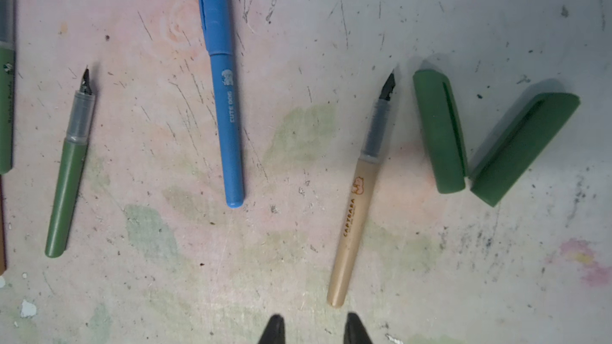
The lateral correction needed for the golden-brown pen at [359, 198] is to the right.
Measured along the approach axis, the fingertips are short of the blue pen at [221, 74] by 9.9 centimetres.
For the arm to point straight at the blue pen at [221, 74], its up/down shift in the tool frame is 5.7 centimetres up.
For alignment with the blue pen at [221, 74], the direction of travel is left.
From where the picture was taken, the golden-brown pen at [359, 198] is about 15.2 centimetres away.
